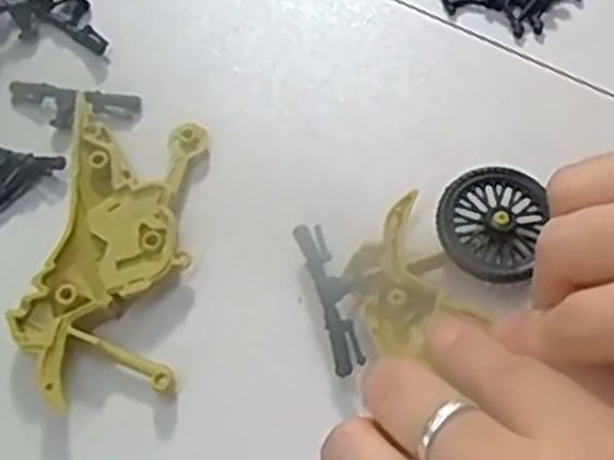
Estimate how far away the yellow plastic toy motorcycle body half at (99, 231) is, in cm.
27.4
